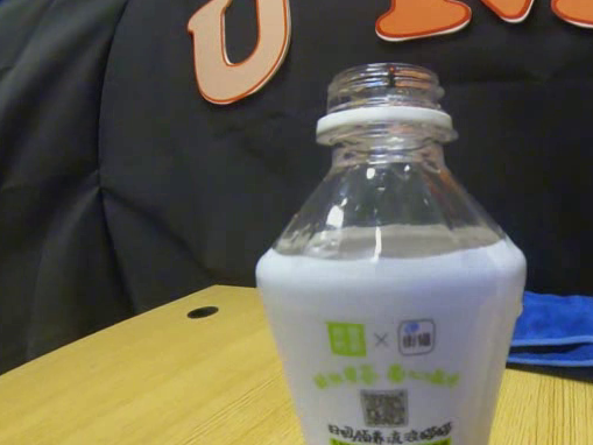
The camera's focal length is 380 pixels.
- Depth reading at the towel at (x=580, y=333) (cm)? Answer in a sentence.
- The camera is separated from the towel at (x=580, y=333) by 22.3 centimeters.
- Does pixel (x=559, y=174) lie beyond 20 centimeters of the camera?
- yep
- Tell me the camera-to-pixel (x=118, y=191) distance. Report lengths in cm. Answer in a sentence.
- Pixel (x=118, y=191) is at a depth of 76.6 centimeters.
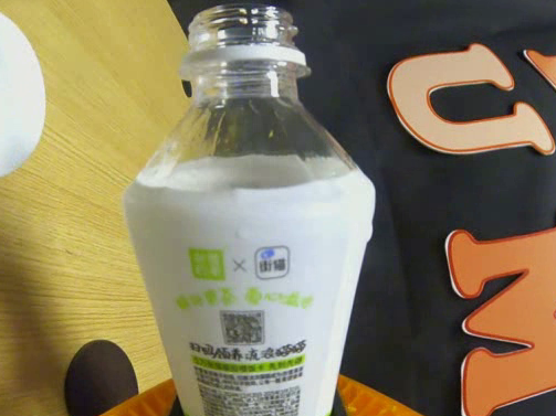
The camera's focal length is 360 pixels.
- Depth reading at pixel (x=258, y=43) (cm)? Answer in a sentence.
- The camera is separated from pixel (x=258, y=43) by 7.7 centimeters.
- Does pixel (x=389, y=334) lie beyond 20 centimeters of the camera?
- yep
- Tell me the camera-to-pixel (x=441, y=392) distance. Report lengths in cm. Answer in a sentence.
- Pixel (x=441, y=392) is at a depth of 39.2 centimeters.
